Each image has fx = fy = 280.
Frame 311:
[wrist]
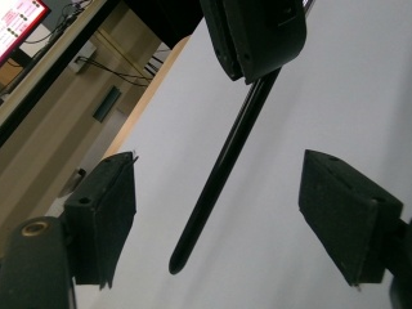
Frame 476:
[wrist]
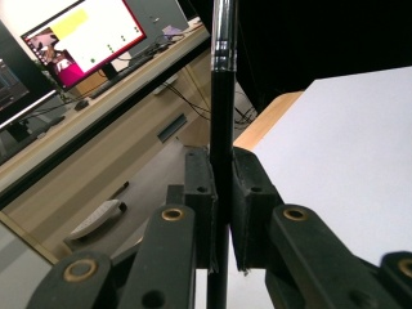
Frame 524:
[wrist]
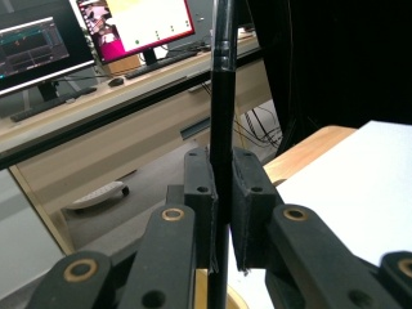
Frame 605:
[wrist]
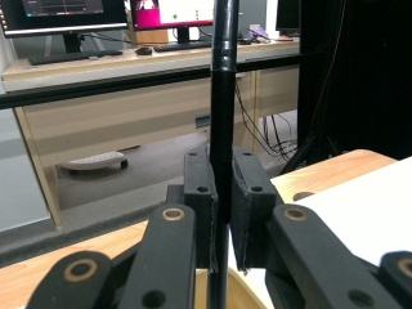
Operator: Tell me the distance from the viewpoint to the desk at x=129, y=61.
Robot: 1.224 metres
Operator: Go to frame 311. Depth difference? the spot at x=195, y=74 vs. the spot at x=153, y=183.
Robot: 0.099 metres
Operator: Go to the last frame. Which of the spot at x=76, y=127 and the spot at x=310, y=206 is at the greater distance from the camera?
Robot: The spot at x=76, y=127
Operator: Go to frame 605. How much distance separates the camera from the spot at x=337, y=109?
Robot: 1.435 metres
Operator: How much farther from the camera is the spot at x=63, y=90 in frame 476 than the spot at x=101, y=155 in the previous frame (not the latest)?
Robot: 0.244 metres
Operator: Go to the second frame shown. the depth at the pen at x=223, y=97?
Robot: 0.092 metres
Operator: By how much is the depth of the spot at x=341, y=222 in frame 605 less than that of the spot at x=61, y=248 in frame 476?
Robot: 0.968 metres
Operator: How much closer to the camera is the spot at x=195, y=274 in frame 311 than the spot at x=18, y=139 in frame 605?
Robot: 0.914 metres
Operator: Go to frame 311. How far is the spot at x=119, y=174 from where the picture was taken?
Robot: 0.087 metres
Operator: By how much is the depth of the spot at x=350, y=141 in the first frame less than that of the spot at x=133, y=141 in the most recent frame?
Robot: 1.234 metres
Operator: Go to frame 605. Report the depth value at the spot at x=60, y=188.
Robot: 1.697 metres
